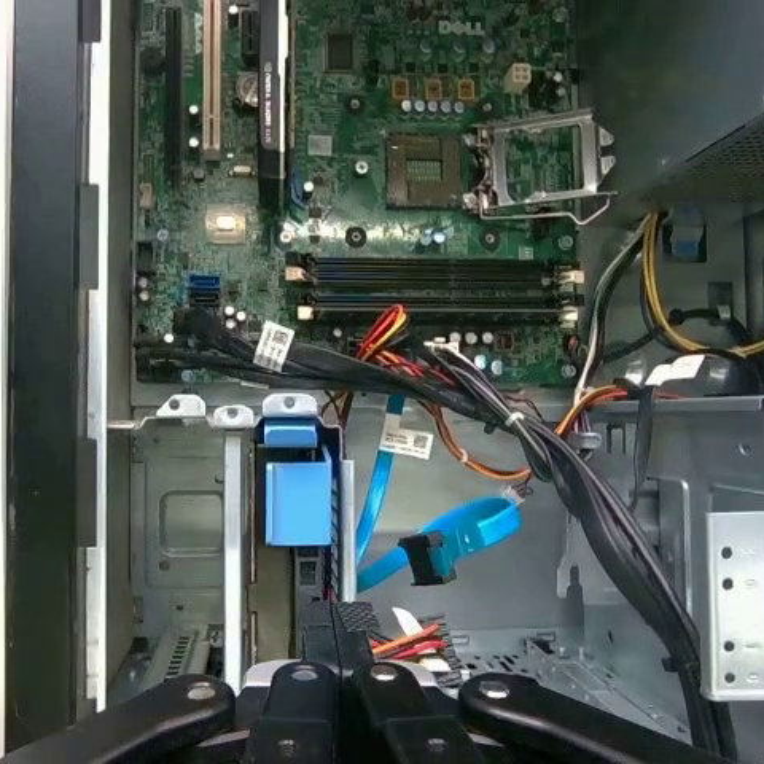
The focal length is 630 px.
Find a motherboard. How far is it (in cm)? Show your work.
Location: (422, 193)
Edges: (136, 185), (592, 194)
Size in pixels = sqrt((592 - 136)^2 + (194 - 185)^2) = 456 px
Actual size: about 24.1 cm
Distance = focal length * actual size / size in pixels = 630 * 24.1 / 456 = 33.3 cm
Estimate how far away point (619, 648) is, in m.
0.319
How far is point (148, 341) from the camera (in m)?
0.311
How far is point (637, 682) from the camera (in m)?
0.301
